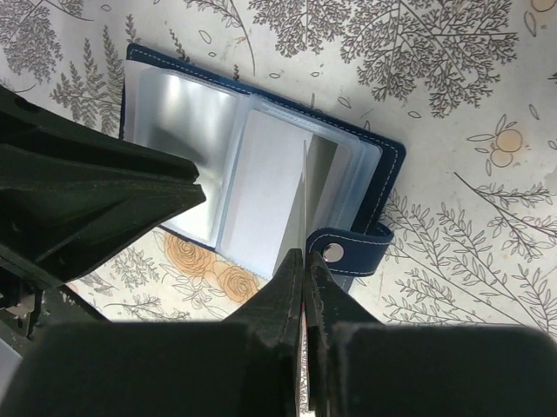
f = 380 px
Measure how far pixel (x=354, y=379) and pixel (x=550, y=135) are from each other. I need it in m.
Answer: Around 0.160m.
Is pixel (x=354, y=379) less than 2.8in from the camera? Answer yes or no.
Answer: Yes.
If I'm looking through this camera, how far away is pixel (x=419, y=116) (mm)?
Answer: I'd say 163mm.
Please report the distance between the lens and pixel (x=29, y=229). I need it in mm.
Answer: I'd estimate 169mm.
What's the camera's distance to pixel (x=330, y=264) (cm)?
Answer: About 16.7cm from the camera.
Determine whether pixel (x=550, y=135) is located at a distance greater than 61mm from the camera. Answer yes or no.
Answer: Yes.
